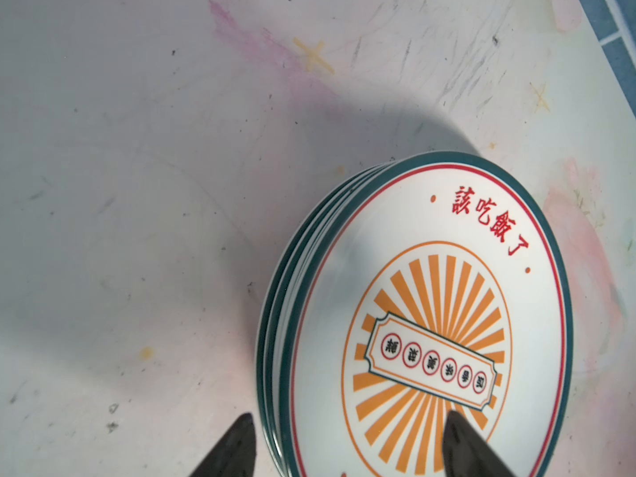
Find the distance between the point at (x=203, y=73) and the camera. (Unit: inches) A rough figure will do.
5
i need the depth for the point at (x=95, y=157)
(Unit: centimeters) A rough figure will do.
12
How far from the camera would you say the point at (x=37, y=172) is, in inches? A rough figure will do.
5
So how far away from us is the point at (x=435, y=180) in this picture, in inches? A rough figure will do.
5
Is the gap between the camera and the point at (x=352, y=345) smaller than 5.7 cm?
Nope
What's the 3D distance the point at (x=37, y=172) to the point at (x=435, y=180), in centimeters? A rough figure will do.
15
